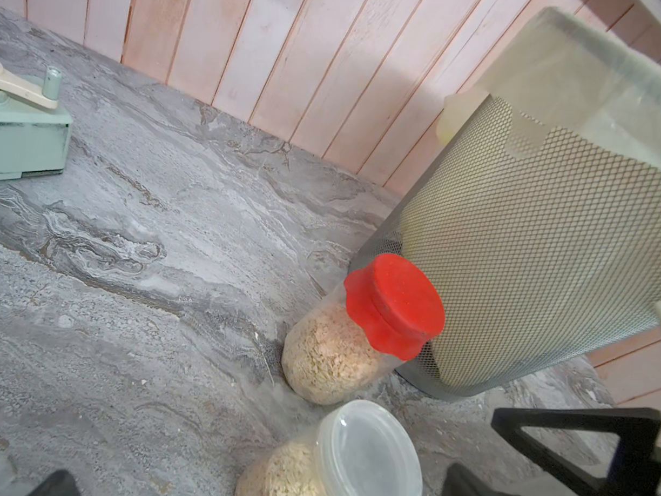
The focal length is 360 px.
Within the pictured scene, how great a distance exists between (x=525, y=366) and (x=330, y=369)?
0.678 ft

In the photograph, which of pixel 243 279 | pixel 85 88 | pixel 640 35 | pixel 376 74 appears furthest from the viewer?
pixel 640 35

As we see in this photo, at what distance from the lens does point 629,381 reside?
2.425 ft

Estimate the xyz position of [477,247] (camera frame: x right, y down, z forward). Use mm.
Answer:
(127, 1, 357)

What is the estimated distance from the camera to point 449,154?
0.390m

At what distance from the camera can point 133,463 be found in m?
0.202

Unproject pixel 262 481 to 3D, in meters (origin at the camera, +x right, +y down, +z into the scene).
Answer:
(-0.041, 0.132, 0.207)

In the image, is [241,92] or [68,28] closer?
[68,28]

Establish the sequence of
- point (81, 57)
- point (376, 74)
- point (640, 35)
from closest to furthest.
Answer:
point (81, 57) → point (376, 74) → point (640, 35)

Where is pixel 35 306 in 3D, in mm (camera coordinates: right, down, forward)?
(-207, 38, 219)

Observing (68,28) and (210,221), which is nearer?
(210,221)

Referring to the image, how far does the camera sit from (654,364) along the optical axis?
723 mm

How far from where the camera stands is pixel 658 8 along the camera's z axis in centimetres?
60.6

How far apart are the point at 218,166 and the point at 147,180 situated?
0.103m

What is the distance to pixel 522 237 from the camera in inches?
12.74

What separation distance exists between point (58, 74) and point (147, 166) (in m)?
0.138

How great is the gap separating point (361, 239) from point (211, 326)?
28.0cm

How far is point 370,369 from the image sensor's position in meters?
0.268

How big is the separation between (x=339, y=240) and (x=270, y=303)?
0.168m

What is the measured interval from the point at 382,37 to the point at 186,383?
0.528 m

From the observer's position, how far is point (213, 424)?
0.248 metres

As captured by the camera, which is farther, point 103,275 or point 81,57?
point 81,57

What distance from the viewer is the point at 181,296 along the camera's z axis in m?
0.295
